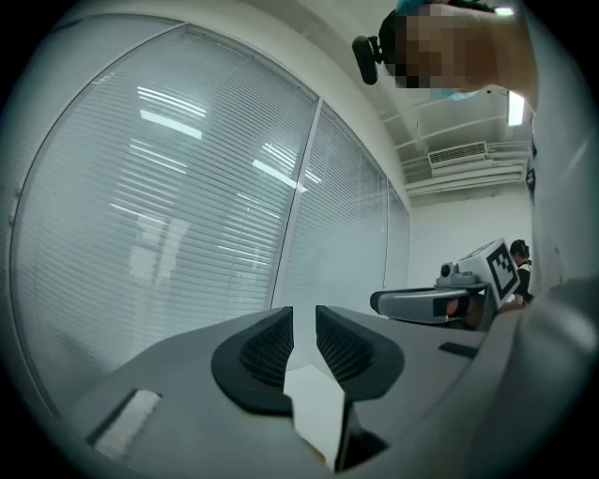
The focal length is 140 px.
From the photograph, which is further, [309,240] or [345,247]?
[345,247]

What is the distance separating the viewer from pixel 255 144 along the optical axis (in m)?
0.480

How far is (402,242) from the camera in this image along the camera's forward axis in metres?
1.572

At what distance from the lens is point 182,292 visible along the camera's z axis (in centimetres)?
32.8

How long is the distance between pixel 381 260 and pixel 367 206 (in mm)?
485

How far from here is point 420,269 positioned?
1.679 metres

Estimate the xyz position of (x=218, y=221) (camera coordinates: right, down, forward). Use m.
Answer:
(-0.252, -0.057, 0.404)

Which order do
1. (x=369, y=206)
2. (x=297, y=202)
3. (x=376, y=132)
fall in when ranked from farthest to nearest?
(x=376, y=132)
(x=369, y=206)
(x=297, y=202)

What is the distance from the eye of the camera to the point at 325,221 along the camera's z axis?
0.699 m

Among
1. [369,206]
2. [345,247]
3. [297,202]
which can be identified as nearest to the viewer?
[297,202]

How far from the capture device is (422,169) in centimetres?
182.4

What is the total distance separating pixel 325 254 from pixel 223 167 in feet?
1.849

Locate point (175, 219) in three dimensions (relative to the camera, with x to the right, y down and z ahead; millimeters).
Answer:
(-353, -57, 325)

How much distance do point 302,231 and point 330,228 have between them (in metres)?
0.189

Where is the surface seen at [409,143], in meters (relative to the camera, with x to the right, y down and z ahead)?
(1.628, -1.427, 1.531)

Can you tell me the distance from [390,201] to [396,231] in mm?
354

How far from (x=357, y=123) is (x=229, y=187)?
1.355 metres

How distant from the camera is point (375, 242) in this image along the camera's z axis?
1035 millimetres

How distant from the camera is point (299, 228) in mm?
599

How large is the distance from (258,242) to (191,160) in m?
0.352

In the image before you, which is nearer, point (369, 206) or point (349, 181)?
point (349, 181)

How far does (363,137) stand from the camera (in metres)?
1.096

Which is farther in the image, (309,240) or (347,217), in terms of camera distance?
(347,217)
